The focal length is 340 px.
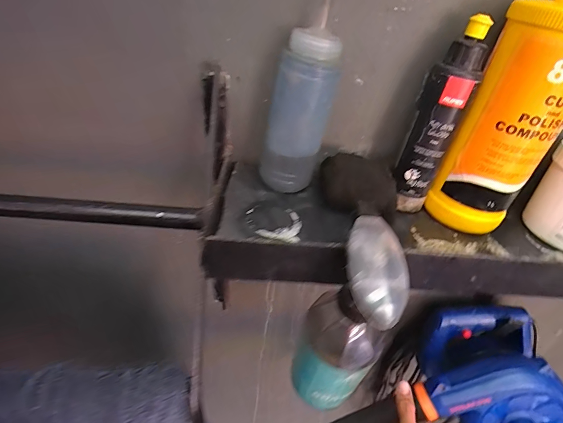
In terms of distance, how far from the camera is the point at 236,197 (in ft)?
1.096

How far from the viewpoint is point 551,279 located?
0.968 feet

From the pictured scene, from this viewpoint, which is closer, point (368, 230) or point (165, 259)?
point (368, 230)

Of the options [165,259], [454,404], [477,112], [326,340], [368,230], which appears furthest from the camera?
[165,259]

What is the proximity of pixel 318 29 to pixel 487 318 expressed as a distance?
47.2cm

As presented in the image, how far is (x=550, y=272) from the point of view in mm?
289

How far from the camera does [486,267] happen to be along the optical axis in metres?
0.284

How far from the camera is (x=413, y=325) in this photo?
58.3 cm

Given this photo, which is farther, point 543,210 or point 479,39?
point 543,210

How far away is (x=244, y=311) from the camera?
574mm

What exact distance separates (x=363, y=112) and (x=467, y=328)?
36.8 cm

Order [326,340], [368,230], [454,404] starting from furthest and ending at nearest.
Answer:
[454,404], [326,340], [368,230]

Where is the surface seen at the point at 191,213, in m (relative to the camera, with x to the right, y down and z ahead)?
(-0.083, 0.002, 0.309)

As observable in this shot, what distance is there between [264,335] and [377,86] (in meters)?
0.462

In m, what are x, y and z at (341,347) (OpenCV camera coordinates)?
(0.047, 0.106, 0.265)

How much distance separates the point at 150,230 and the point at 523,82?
475 mm

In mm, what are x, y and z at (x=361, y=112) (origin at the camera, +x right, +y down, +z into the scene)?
(87, -108, 368)

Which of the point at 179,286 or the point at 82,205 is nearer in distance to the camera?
the point at 82,205

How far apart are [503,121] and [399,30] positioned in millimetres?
128

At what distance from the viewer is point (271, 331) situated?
0.609 m

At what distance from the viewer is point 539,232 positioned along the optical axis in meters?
0.367

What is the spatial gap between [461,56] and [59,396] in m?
0.440

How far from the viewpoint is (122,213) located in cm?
30.3
